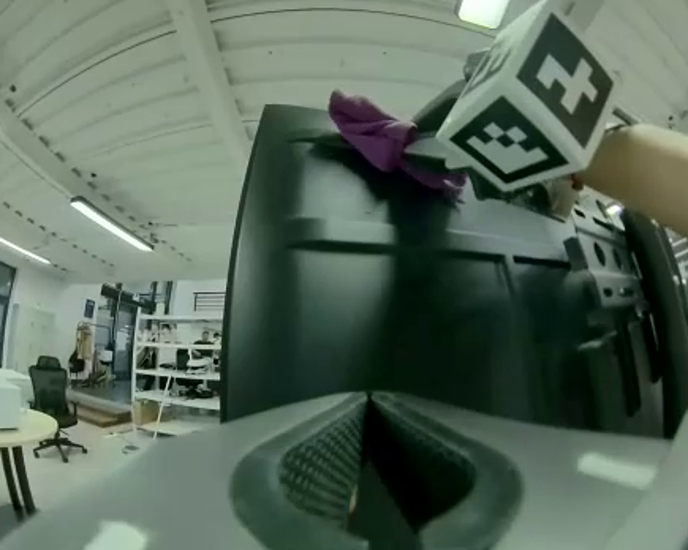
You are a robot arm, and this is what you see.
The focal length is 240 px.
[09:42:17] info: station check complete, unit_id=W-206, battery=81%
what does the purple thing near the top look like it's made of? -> soft fabric
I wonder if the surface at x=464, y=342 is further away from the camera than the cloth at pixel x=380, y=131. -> no
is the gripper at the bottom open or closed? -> looks closed, or nearly so
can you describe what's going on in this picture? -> it's a view from a gripper in a bright workshop or office with a white ceiling, facing a big dark, shiny object. near the top, there's a cloth and a cube with black and white marker patterns, with someone's arm reaching in on the right. in the background there are white shelves, an office chair and part of a round table.
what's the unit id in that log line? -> the unit id is W-206.
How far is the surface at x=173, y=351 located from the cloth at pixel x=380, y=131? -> 4.227 meters
